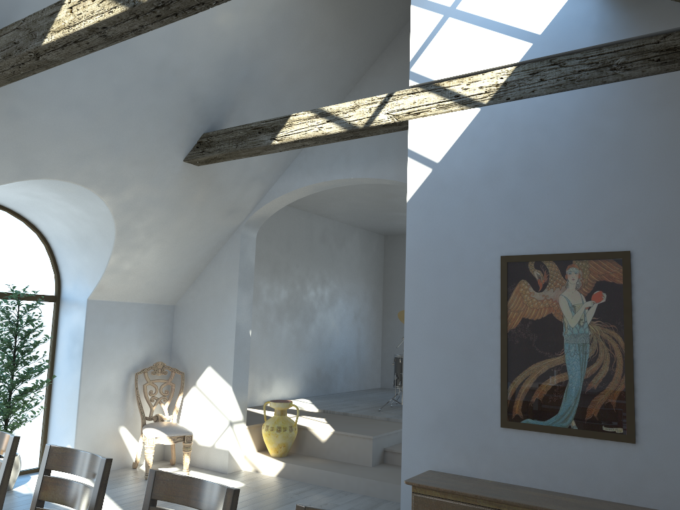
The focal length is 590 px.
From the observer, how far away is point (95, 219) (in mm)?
5676

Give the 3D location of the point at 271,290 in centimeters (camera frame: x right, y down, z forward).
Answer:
(-100, 52, 868)

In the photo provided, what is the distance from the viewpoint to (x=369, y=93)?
596cm

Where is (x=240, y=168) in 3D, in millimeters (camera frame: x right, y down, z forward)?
(-1013, -885, 6011)

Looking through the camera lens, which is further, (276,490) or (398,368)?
(398,368)

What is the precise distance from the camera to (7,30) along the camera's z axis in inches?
138

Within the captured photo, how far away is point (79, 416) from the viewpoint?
6045 mm

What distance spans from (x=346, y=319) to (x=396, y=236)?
83.5 inches

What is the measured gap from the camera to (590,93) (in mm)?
3529

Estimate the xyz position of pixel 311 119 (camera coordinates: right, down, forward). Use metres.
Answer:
(-0.23, -1.09, 4.71)

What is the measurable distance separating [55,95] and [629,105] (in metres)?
3.88

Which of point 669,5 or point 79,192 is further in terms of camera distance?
point 79,192

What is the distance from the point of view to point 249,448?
6.67m

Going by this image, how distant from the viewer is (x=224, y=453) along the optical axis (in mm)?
6425

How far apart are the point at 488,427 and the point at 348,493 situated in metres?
2.63

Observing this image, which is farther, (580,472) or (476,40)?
(476,40)

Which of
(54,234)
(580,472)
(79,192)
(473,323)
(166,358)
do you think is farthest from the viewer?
(166,358)

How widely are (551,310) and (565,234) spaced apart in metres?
0.46

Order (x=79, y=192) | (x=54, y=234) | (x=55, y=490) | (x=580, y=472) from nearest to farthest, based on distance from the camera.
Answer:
(x=55, y=490), (x=580, y=472), (x=79, y=192), (x=54, y=234)

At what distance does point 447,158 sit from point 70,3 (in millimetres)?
2434

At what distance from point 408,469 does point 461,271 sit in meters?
1.35

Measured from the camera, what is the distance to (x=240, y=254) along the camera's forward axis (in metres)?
6.67

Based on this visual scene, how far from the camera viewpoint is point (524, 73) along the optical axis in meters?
3.79
